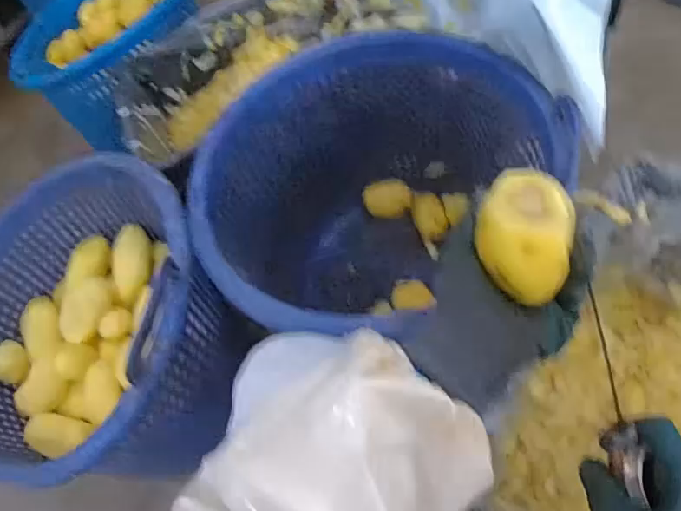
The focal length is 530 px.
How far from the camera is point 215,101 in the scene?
3.368 ft

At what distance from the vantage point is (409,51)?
695 mm

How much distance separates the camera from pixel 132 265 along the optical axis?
0.781 m

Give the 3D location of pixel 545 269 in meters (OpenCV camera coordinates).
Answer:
(0.121, 0.007, 0.299)

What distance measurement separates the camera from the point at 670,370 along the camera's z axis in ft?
2.124

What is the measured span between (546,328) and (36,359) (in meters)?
0.692

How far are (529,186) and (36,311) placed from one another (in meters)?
0.760

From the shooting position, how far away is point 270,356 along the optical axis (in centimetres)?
39.2

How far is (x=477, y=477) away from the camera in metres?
0.287

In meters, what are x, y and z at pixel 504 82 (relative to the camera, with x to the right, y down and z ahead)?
(0.204, -0.231, 0.650)

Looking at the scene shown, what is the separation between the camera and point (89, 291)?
0.743 m

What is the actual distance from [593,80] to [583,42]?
0.149 ft

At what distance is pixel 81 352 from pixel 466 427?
623mm

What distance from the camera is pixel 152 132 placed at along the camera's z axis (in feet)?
2.926

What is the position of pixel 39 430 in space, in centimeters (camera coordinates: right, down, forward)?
(-43.8, 22.3, 63.6)

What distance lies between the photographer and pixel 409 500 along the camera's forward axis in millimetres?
297
